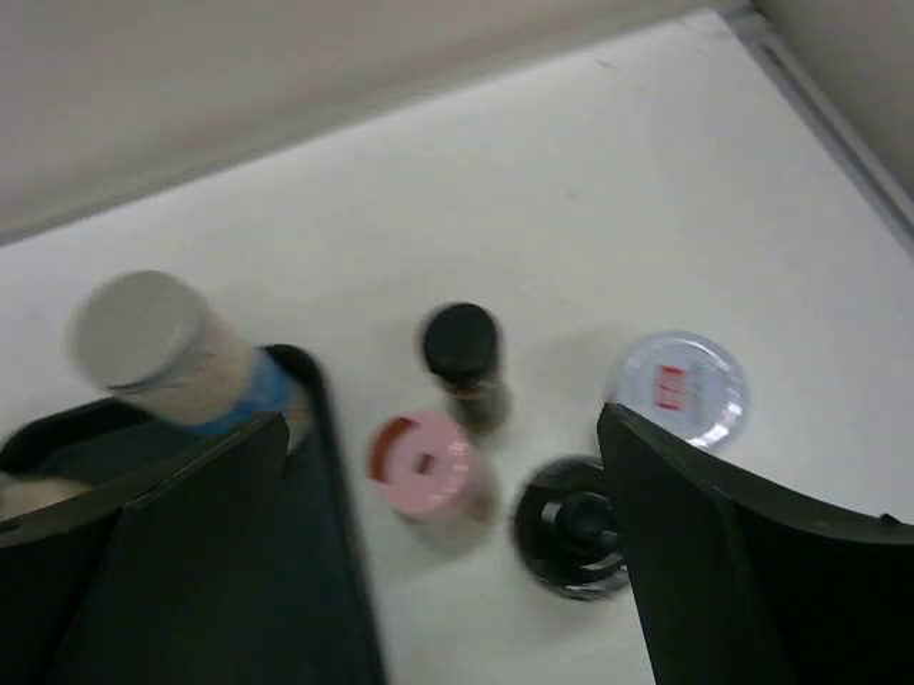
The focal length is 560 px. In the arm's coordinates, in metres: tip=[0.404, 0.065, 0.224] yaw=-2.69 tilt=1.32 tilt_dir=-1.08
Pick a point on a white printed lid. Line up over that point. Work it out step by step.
White printed lid: pixel (680, 378)
Going straight down, the gripper lands at: (504, 526)
Gap right in the image ~ 0.092 m
Gap up in the image ~ 0.051 m
Image right, in the arm's axes = (cos(yaw), sin(yaw)) = (cos(-2.69), sin(-2.69)) = (-0.900, -0.436)
Image up, in the arm's axes = (-sin(yaw), cos(yaw)) = (0.436, -0.900)
Move = gap right * image right + gap up * image up = 0.092 * (-0.900, -0.436) + 0.051 * (0.436, -0.900) = (-0.061, -0.086) m
Target = tip + move = (0.404, 0.065) + (-0.061, -0.086) = (0.343, -0.021) m
Length of the move = sqrt((-0.061)**2 + (-0.086)**2) = 0.105 m
Already lined up (within 0.02 m)? 0.105 >= 0.02, so no
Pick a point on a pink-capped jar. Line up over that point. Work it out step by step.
Pink-capped jar: pixel (426, 470)
Going straight down, the gripper lands at: (504, 526)
Gap right in the image ~ -0.026 m
Gap up in the image ~ 0.011 m
Image right, in the arm's axes = (cos(yaw), sin(yaw)) = (cos(-2.69), sin(-2.69)) = (-0.900, -0.436)
Image up, in the arm's axes = (-sin(yaw), cos(yaw)) = (0.436, -0.900)
Move = gap right * image right + gap up * image up = -0.026 * (-0.900, -0.436) + 0.011 * (0.436, -0.900) = (0.028, 0.001) m
Target = tip + move = (0.404, 0.065) + (0.028, 0.001) = (0.432, 0.066) m
Length of the move = sqrt(0.028**2 + 0.001**2) = 0.028 m
Already lined up (within 0.02 m)? 0.028 >= 0.02, so no
